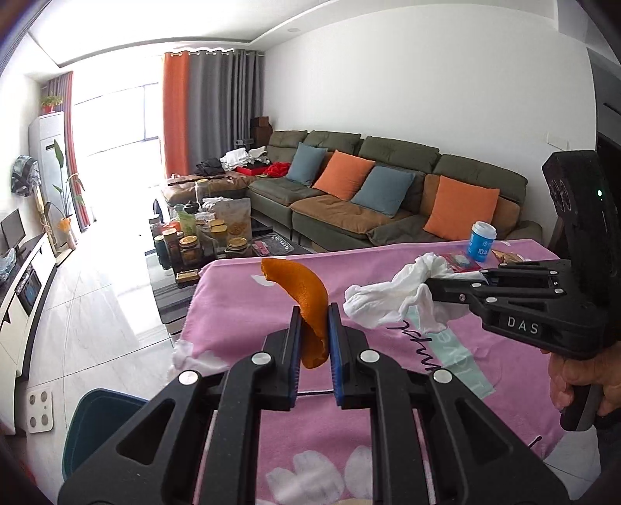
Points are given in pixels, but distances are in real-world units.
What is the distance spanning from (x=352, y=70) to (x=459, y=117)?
1.248m

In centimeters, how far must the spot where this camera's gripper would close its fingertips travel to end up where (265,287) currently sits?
20.9

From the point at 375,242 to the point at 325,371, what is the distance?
44.20 inches

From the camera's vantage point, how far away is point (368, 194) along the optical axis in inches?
66.12

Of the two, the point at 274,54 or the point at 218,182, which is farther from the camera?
the point at 274,54

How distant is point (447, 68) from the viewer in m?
1.246

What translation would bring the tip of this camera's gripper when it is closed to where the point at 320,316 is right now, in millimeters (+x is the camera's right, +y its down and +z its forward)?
(4, -3, -17)

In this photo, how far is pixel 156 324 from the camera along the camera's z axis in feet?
3.715

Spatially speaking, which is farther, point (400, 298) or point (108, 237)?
point (108, 237)

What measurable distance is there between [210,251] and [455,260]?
3.008 ft

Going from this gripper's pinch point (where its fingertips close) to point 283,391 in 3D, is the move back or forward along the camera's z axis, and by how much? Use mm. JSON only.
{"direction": "back", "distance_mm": 66}

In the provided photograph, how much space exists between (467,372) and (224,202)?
3.490 feet

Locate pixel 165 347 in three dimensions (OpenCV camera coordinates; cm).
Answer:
(-76.4, 50.2, 99.2)

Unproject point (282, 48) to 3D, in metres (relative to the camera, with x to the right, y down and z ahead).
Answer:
(-0.440, -2.951, 2.518)

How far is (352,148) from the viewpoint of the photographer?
78.98 inches

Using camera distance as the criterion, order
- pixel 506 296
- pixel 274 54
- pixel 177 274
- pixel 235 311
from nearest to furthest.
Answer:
pixel 506 296 → pixel 235 311 → pixel 177 274 → pixel 274 54

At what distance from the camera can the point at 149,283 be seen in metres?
1.455

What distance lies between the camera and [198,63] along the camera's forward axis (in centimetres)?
229.4

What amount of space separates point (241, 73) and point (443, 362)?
3968 millimetres

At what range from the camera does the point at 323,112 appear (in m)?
2.382

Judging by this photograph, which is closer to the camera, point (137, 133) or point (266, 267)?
point (266, 267)

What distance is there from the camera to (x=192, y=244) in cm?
90.0

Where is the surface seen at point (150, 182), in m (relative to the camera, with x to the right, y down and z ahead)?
(-3.035, -1.284, 3.559)

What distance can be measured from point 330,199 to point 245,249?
3.387 feet

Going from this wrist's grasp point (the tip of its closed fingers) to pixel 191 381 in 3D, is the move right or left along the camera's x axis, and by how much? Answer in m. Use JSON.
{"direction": "left", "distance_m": 0.038}

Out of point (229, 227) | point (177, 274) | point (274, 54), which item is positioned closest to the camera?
point (177, 274)

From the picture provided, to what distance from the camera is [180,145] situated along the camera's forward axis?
2.765 m
